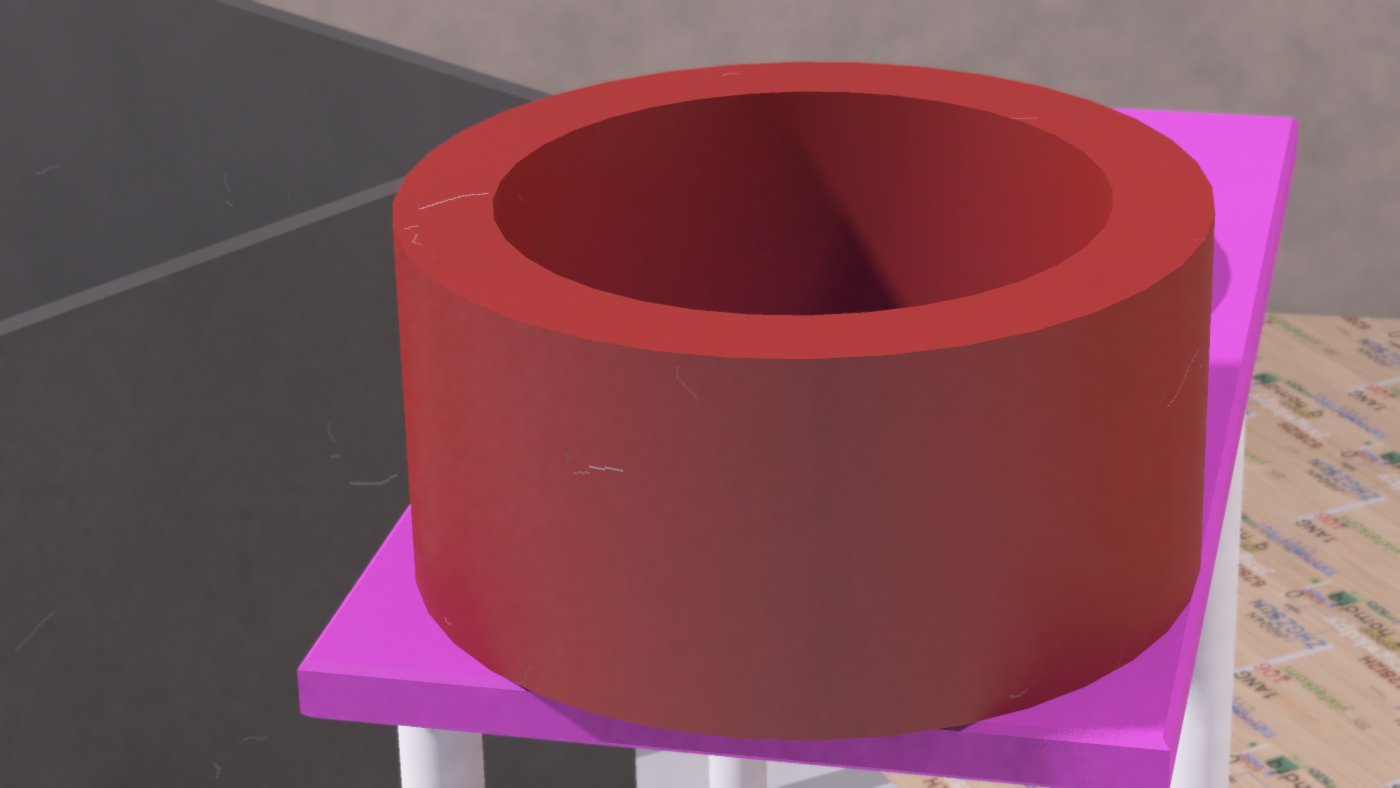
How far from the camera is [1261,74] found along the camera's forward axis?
3129 mm

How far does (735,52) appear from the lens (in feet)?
10.54

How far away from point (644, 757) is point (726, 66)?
0.51 meters

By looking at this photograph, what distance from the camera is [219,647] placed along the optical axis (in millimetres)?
746

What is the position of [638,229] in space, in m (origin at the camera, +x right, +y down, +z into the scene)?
(-0.008, -0.022, 0.462)

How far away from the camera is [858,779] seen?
947 mm

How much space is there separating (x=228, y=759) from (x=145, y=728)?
2.7 cm

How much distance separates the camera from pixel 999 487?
39.2cm

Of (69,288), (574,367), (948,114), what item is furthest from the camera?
(69,288)

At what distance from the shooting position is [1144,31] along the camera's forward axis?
3132 millimetres

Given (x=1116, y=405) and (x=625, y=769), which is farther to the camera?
(x=625, y=769)

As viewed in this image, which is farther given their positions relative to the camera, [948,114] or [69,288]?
[69,288]

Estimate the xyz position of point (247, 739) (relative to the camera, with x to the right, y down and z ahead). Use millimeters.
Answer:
(-99, 76, 759)

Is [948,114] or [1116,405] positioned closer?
[1116,405]

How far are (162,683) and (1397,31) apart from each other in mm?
2495

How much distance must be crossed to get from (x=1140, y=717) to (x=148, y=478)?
1.167 ft

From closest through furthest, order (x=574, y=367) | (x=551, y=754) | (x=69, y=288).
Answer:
(x=574, y=367)
(x=551, y=754)
(x=69, y=288)

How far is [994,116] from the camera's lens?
1.481ft

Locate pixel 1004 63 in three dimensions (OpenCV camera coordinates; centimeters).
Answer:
(27.8, -30.1, 316.9)

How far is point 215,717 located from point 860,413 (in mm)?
393

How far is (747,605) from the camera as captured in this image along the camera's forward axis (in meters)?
0.39

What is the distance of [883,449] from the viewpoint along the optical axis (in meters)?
0.39

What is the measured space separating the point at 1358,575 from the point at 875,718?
2394 mm
